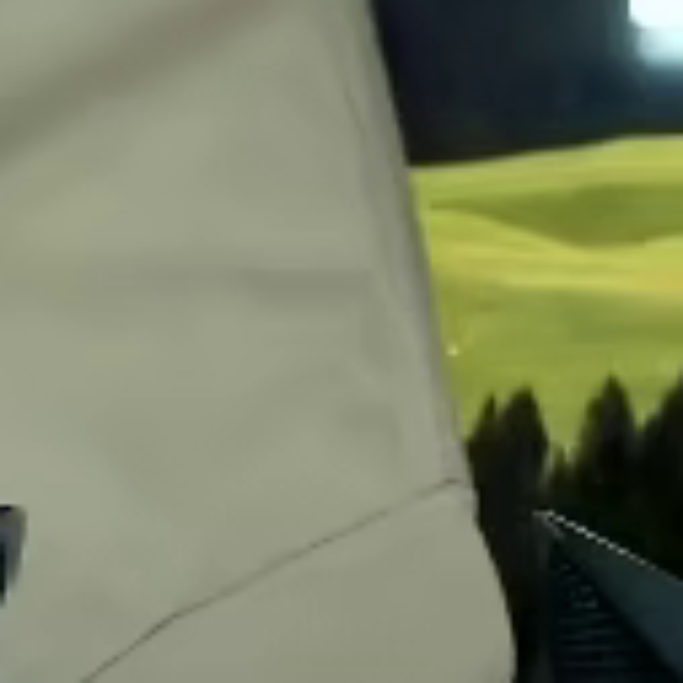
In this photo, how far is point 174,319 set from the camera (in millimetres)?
320

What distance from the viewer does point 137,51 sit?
337mm

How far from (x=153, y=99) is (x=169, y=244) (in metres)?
0.04

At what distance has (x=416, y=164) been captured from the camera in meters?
0.33

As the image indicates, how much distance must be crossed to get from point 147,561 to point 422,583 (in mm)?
68

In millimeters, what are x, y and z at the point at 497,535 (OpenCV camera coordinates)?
(39, 49, 310)

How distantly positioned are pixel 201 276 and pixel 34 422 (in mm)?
58

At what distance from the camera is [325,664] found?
0.29 metres

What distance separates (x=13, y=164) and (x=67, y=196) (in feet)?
0.06

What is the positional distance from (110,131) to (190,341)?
0.06 metres

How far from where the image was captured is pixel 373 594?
0.957 feet

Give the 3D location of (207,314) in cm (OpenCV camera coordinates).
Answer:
(-3.5, -0.7, 31.9)

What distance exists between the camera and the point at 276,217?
0.33 metres

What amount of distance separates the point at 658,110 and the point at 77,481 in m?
0.17

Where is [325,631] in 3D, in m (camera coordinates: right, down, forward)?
(-0.004, 0.069, 0.290)

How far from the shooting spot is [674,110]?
1.012ft

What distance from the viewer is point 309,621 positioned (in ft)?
0.96

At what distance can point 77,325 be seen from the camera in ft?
1.06
